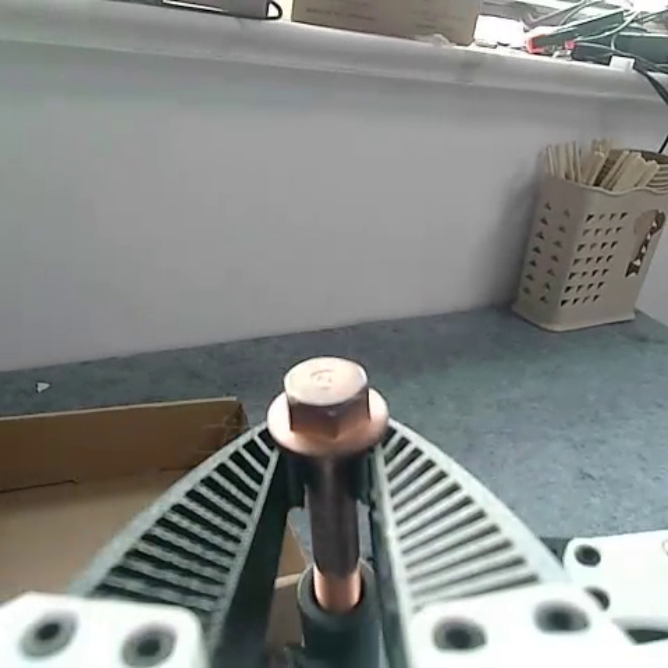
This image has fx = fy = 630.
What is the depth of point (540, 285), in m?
0.715
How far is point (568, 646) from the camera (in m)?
0.070
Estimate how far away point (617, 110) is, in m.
0.710
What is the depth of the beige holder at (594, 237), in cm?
69.8
